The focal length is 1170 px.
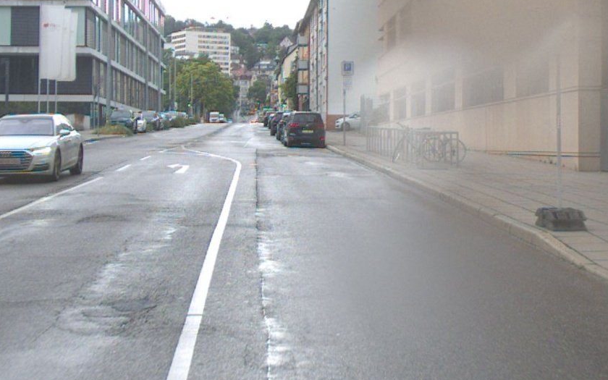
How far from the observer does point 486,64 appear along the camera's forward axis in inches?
1817

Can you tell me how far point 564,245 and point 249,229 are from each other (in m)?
4.25

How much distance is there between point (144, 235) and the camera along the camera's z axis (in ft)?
48.2

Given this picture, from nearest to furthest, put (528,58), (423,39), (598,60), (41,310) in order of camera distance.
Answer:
(41,310) < (598,60) < (528,58) < (423,39)

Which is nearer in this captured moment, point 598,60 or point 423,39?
point 598,60

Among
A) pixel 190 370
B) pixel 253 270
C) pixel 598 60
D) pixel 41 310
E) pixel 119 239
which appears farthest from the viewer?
pixel 598 60

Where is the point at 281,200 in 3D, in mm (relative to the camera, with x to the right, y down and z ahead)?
(-383, 174, 19772)

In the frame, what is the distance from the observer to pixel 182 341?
8.08 m

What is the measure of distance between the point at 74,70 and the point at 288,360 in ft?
247

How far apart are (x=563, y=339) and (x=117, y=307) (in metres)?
3.60

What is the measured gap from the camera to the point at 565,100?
101ft

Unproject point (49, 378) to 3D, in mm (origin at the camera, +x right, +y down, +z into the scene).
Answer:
(-1476, 1038, 6980)

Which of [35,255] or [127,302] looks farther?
[35,255]

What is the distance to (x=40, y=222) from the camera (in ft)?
55.3

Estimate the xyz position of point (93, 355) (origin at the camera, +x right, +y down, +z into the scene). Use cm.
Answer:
(-135, 101, 767)

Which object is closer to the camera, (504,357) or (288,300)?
(504,357)

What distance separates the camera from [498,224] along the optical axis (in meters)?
16.1

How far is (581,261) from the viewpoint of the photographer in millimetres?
11981

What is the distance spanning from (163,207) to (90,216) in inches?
63.5

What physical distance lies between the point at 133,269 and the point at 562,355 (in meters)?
5.24

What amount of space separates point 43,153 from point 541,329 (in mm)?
20044

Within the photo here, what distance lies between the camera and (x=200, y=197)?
20.4 m

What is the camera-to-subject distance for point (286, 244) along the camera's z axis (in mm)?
13326
